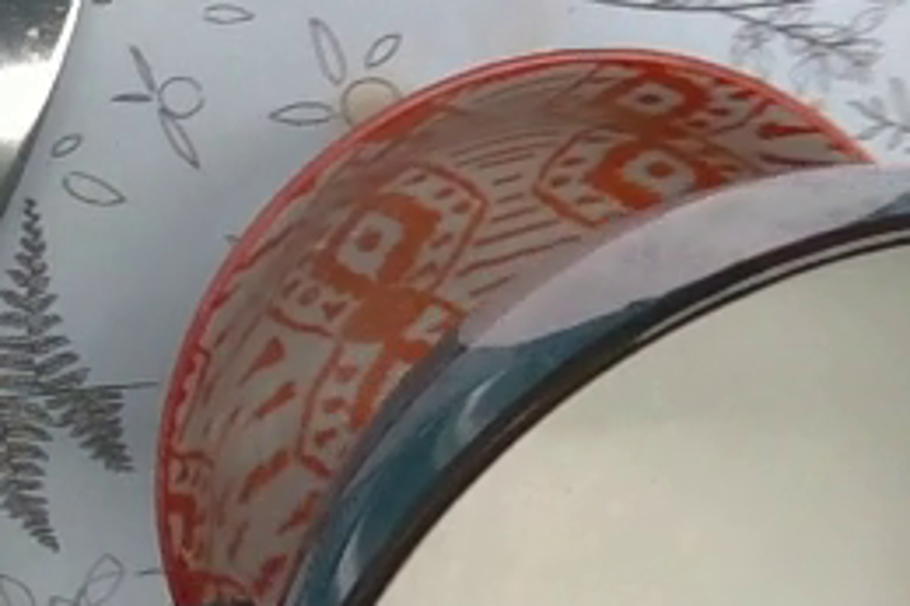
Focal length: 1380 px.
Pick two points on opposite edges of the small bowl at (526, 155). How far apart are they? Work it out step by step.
Real span ~ 9.2 cm
Opposite edges: (157, 493), (712, 64)
Span in pixels = sqrt((712 - 157)**2 + (493 - 64)**2) = 701 px
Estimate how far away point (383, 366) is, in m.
0.231
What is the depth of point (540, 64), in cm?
17.2
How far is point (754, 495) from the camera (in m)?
0.155
